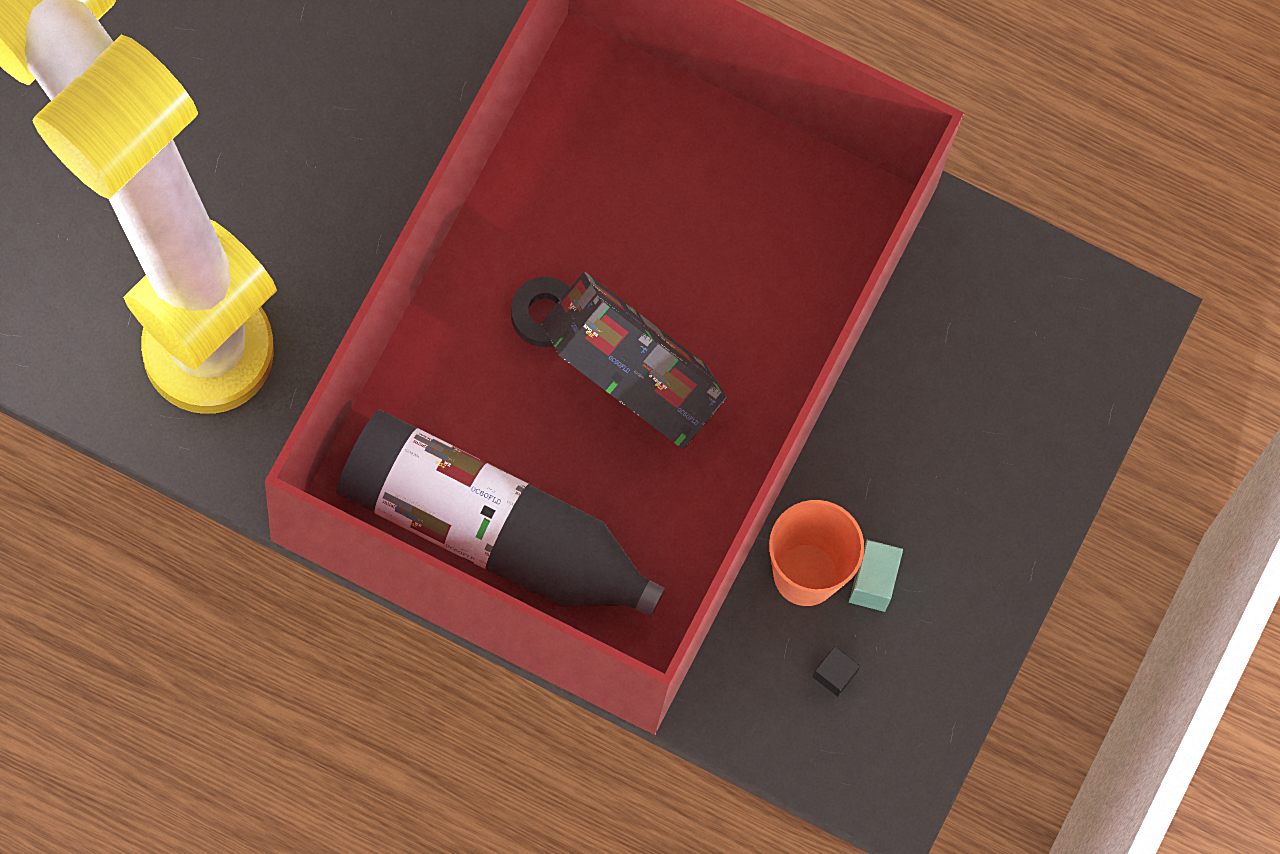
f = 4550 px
- d(the bottle at [491, 518], the block at [836, 671]): 0.35 m
- the block at [836, 671] z-depth: 4.20 m
- the box at [633, 360] camera depth: 4.16 m
- Euclidean the box at [633, 360]–the surface at [826, 220]: 0.29 m
- the bottle at [491, 518] or the surface at [29, 807] farther away: The surface at [29, 807]
- the surface at [767, 0] distance from lens: 5.17 m
